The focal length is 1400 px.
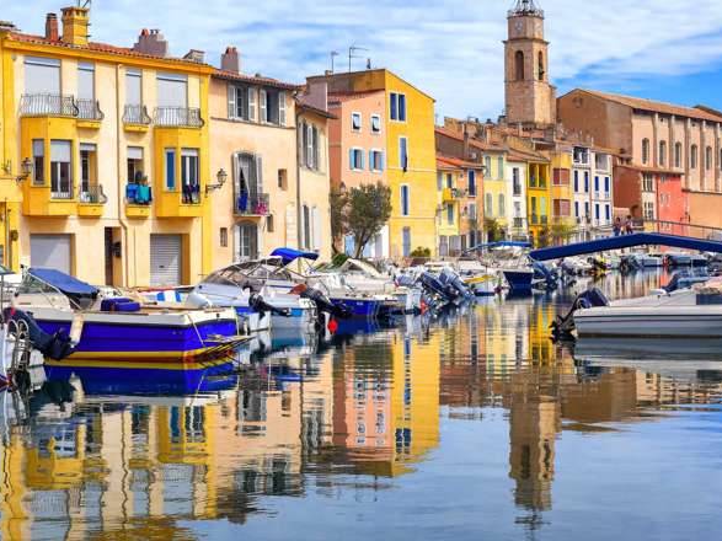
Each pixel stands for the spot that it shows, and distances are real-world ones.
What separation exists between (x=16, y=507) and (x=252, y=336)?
17.6 metres

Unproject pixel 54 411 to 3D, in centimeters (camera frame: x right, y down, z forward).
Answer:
(-481, 221, 2189)

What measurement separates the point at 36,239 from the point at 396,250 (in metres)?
33.3

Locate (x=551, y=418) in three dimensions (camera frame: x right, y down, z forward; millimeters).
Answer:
(2834, 2203, 20782)

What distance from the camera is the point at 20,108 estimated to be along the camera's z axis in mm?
43409

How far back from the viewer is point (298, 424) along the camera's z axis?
20.1m

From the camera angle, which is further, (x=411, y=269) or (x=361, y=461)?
(x=411, y=269)

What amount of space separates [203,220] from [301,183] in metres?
8.65

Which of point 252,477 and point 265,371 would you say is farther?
point 265,371

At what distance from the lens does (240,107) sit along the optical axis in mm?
52943

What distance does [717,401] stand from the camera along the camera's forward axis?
22.8m

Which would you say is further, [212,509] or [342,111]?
[342,111]

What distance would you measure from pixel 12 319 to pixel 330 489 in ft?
38.0

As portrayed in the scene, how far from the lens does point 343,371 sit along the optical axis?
93.1ft

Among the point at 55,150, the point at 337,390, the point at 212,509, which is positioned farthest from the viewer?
the point at 55,150

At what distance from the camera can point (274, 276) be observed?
4280 centimetres

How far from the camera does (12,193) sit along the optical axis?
137 feet

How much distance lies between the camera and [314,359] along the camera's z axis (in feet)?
103

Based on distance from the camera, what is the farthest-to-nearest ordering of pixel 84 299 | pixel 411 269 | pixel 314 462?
pixel 411 269 → pixel 84 299 → pixel 314 462

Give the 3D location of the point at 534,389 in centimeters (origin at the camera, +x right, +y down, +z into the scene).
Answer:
(309, 212, 2492)

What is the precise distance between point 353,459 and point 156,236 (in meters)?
32.6

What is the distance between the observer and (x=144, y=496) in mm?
14729

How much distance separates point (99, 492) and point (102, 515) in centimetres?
124
